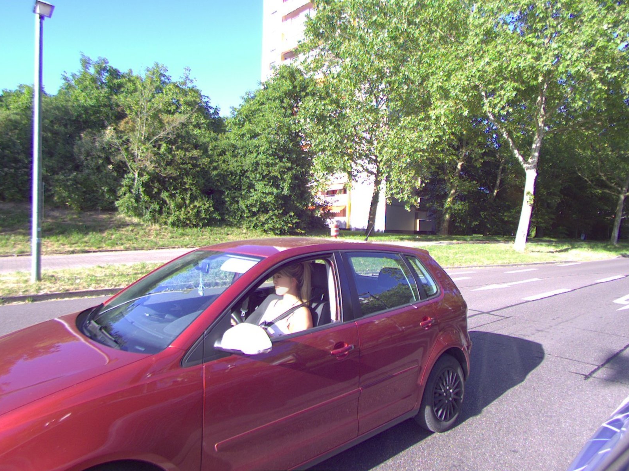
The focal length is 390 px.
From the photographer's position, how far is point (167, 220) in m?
19.2

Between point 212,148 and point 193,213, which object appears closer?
point 193,213

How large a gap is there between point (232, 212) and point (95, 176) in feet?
22.9

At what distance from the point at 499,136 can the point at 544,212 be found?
65.6 ft

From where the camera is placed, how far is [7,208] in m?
16.8

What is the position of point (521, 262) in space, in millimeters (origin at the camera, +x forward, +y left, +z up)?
(19064, -9907, -1233)

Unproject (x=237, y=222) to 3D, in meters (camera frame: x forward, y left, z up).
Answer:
(21.67, 4.35, 0.71)

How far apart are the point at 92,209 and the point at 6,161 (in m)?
4.09

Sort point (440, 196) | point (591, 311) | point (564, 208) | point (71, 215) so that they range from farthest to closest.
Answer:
point (564, 208), point (440, 196), point (71, 215), point (591, 311)

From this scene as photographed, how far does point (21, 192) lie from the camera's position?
1769cm

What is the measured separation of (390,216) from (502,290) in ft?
118

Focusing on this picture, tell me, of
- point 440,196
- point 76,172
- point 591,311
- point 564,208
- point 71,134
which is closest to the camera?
point 591,311

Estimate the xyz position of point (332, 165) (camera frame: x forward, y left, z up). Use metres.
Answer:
(22.46, -1.01, 3.87)

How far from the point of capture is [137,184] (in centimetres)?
1897

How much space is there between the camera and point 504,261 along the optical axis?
18518mm

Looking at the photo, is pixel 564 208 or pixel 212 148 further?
pixel 564 208

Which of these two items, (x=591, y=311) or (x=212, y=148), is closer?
(x=591, y=311)

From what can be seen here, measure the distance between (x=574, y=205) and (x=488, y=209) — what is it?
22.0 m

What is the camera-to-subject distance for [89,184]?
18.7m

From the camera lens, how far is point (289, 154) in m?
23.2

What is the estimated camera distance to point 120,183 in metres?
19.0

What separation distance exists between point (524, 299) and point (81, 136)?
21939mm

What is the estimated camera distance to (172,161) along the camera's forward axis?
2014 centimetres
